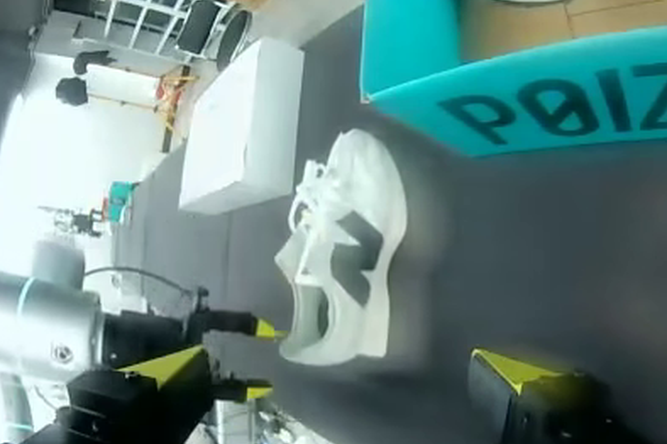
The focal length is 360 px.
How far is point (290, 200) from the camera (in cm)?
61.4
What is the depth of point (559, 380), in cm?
7.1
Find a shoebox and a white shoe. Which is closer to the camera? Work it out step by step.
Shoebox: pixel (620, 53), depth ≈ 13.0 cm
White shoe: pixel (349, 209), depth ≈ 40.1 cm
Depths: 13.0 < 40.1
Closer: shoebox
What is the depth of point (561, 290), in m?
0.272
